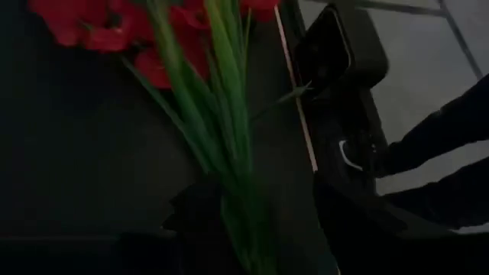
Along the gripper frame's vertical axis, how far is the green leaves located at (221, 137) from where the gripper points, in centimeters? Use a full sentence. Seen from the wrist camera, the green leaves located at (221, 137) sit off the gripper axis vertically, at 1.3 centimeters up.
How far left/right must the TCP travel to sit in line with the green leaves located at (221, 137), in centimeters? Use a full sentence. The sideways correction needed to align the end effector with the green leaves located at (221, 137) is 2.3 centimeters left.
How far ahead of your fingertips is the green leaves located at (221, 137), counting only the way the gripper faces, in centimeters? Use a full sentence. In the pointing direction, the distance still to close between the jaws and the green leaves located at (221, 137) is 2.3 centimeters.
